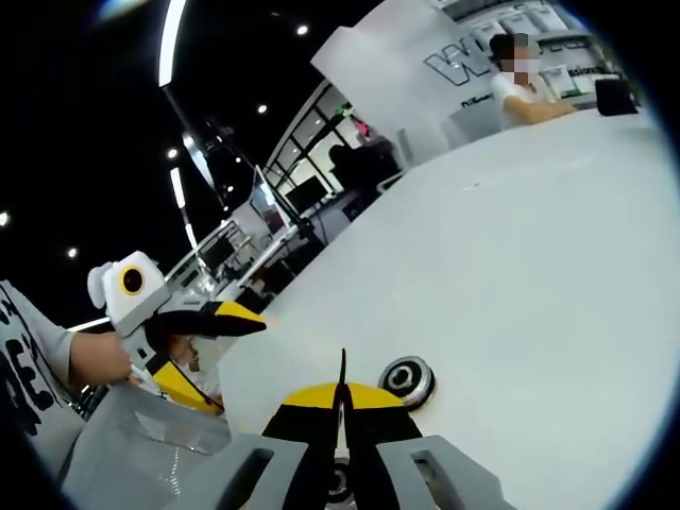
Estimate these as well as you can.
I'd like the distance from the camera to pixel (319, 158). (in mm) 3804 mm
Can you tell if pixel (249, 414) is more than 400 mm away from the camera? No
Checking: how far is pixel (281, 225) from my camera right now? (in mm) 721 mm
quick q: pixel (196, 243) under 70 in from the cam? No
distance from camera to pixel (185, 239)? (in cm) 396.5 cm
